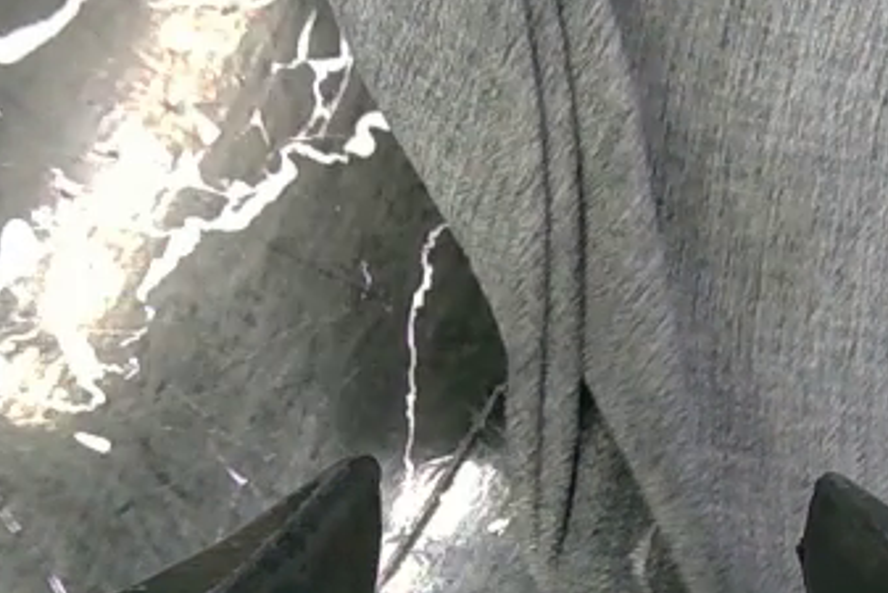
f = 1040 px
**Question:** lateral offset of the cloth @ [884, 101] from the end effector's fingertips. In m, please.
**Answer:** 0.048 to the right

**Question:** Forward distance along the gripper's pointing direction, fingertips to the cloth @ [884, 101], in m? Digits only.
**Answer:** 0.057

